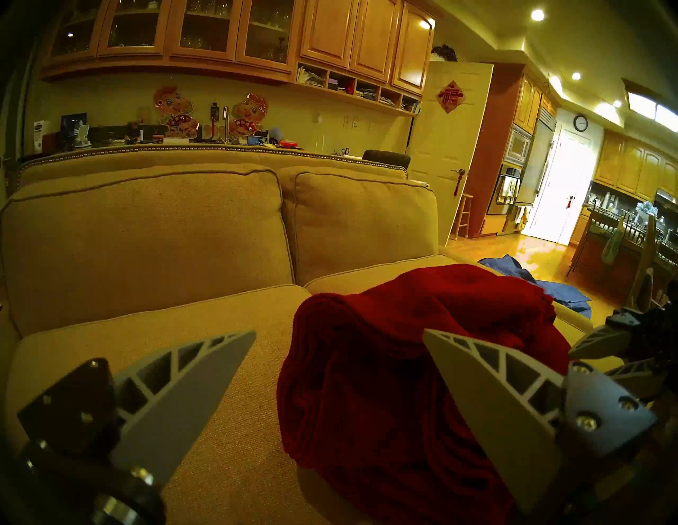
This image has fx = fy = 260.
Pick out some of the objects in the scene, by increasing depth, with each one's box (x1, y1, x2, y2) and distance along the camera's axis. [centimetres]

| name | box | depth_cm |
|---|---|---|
| beige couch | [0, 149, 458, 525] | 42.2 |
| cartoon child cutout | [154, 86, 199, 138] | 159.3 |
| wooden cabinet | [300, 0, 359, 69] | 164.5 |
| black chair | [363, 150, 411, 170] | 168.0 |
| wooden cabinet | [350, 0, 402, 82] | 183.6 |
| cartoon child cutout | [229, 93, 267, 136] | 188.0 |
| wooden cabinet | [391, 1, 435, 94] | 203.5 |
| red door decoration | [437, 81, 465, 114] | 245.5 |
| white door | [407, 62, 493, 246] | 267.7 |
| microwave | [505, 124, 532, 167] | 320.8 |
| built-in oven | [488, 162, 521, 215] | 340.6 |
| white door | [529, 130, 590, 243] | 389.5 |

